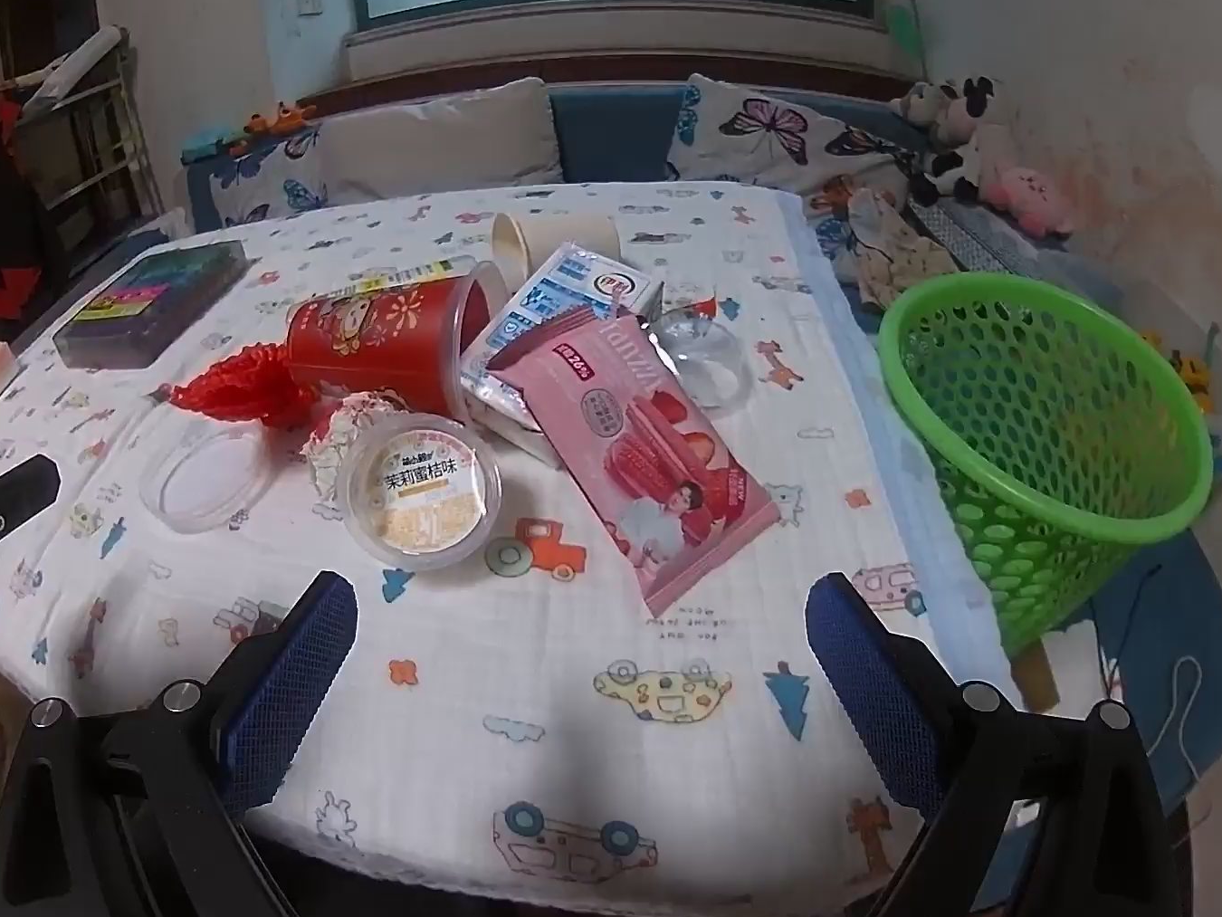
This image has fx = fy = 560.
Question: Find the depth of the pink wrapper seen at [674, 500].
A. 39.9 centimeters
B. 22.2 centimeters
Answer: B

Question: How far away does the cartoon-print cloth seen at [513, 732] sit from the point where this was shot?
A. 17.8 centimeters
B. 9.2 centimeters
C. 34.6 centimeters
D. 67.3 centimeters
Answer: A

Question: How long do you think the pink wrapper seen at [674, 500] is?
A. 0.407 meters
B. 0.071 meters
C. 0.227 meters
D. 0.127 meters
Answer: D

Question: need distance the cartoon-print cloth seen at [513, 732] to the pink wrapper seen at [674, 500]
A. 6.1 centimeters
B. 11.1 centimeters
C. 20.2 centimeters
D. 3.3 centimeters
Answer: B

